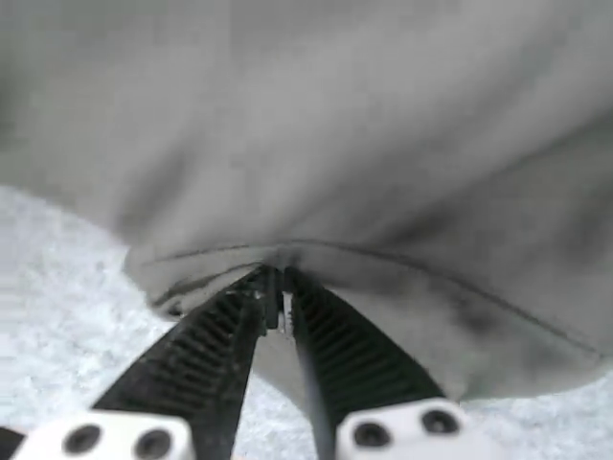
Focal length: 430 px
### Depth estimate for the surface at (x=63, y=246), please. [cm] Leave out the unit.
13.7

### Is the surface at (x=17, y=276) located more distant from the camera compared to the surface at (x=550, y=185)?
Yes.

### From the camera, how far is the surface at (x=529, y=187) in cm? Leave out the unit.
11.3

### Estimate the camera's range to the surface at (x=409, y=389). [cm] Leave out the unit.
8.6

### Say the depth of the surface at (x=165, y=241). [cm] Leave out the unit.
13.5

### How far from the camera would you say the surface at (x=562, y=320) is in cm? Leave out the unit.
13.3

### How far off is the surface at (x=165, y=241) from the surface at (x=550, y=185) in cm? Leave out the unit.
10.9

